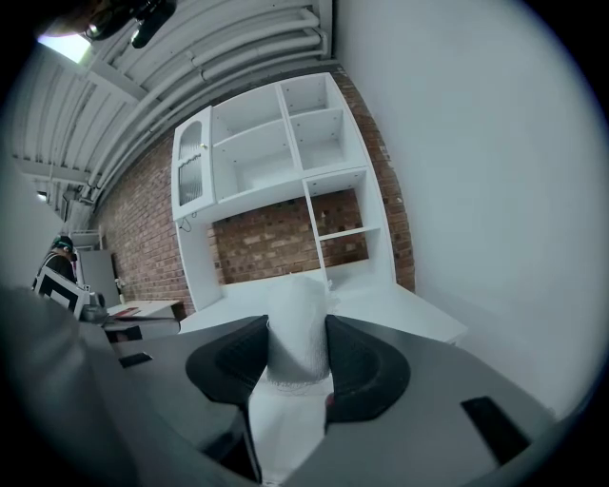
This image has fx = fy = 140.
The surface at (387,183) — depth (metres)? 0.796 m
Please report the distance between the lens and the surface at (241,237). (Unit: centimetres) 88.8 cm
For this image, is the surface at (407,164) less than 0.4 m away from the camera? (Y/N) N
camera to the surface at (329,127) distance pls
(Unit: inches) 24.8 in
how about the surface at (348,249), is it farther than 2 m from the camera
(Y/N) N
